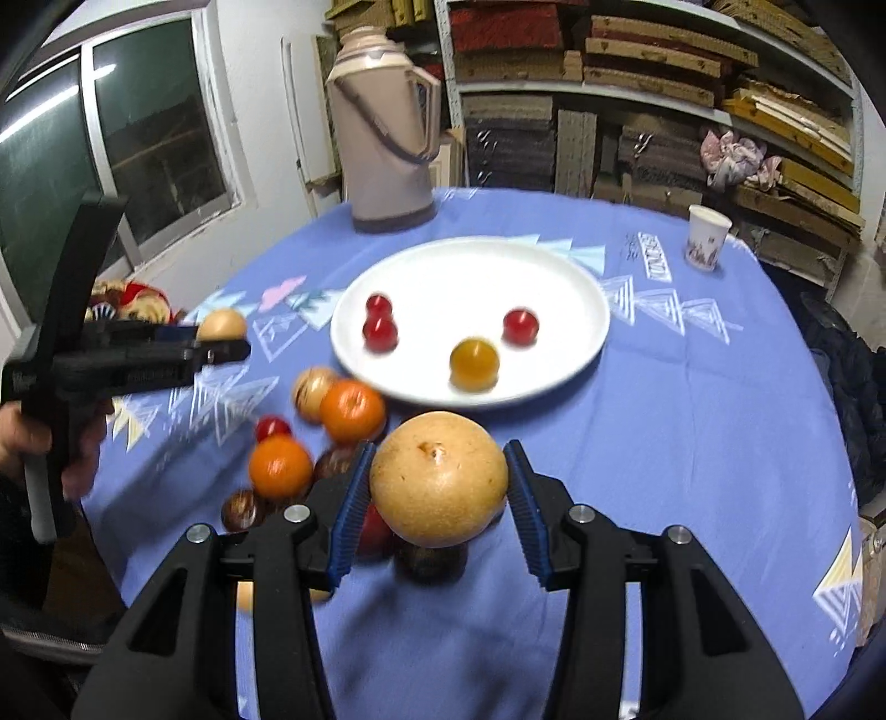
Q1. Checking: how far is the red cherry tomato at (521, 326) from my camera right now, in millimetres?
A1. Looks like 280 millimetres.

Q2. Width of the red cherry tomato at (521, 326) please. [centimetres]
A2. My estimate is 3.0 centimetres.

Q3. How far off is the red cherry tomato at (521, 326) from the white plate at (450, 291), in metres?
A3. Somewhere around 0.118 metres.

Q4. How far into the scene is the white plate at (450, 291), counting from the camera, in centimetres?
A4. 37.1 centimetres, roughly.

